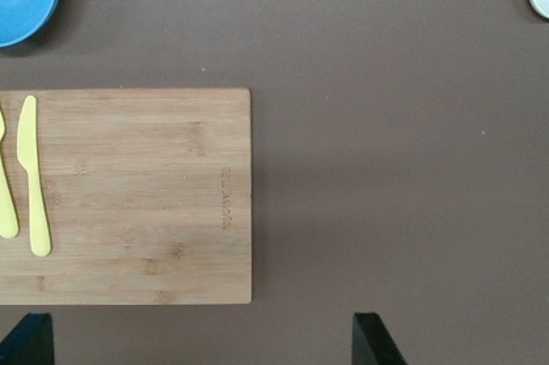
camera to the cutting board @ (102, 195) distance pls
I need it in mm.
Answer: about 541 millimeters
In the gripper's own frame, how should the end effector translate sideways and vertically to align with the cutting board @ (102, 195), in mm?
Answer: left 132 millimeters and down 38 millimeters
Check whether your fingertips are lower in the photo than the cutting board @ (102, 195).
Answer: yes
